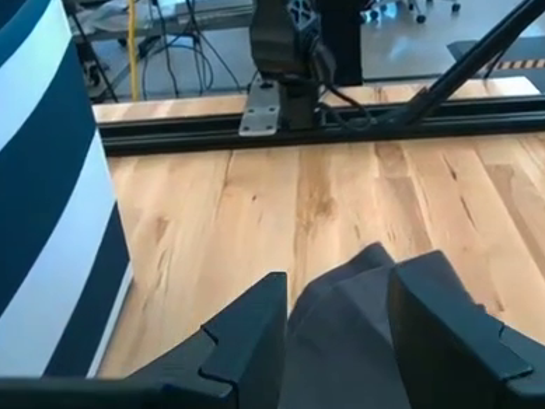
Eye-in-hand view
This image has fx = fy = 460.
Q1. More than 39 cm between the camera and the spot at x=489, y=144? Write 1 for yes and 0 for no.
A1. 1

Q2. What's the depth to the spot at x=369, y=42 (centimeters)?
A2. It's about 317.5 cm away.

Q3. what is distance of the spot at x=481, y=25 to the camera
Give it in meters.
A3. 3.180 m, roughly.

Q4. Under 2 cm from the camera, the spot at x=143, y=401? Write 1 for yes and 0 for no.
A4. 0

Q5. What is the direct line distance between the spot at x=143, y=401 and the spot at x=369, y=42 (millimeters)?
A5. The distance is about 3418 mm.

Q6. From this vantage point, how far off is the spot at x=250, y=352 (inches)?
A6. Looks like 2.6 in.

